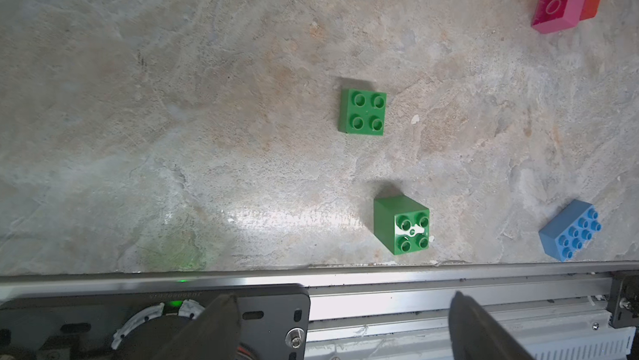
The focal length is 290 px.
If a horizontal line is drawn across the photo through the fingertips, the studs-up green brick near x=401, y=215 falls above it.
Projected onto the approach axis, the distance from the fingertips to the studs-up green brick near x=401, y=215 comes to 10.9 cm.
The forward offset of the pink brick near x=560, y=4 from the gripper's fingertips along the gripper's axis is 22.4 cm.
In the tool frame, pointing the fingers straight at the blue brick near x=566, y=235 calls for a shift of 24.0 cm to the right and 13.3 cm down.
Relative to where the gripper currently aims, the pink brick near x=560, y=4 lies 19.7 cm to the right and 7.7 cm up.
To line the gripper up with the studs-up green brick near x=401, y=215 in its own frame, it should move 4.3 cm to the right and 5.6 cm down.
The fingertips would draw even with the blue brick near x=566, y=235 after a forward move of 17.1 cm.
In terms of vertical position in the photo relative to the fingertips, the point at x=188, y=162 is further up.
